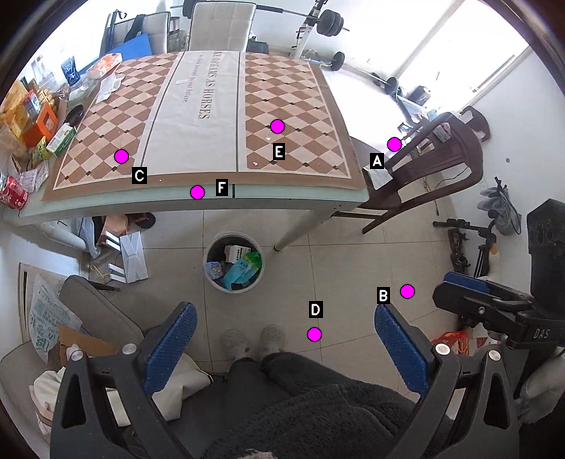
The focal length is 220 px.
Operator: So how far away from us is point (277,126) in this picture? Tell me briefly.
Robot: Roughly 51.6 centimetres from the viewpoint.
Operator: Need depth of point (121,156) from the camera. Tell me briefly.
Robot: Close to 37.5 centimetres.
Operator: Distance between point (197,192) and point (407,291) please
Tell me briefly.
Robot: Best guess: 150.5 centimetres.
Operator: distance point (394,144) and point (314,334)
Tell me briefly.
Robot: ~195.6 centimetres
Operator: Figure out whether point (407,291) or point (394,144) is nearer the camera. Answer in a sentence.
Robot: The closer one is point (407,291).
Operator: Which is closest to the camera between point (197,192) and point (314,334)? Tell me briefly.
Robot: Point (197,192), by the look of it.
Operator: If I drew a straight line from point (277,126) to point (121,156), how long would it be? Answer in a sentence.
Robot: That's roughly 40.4 centimetres.
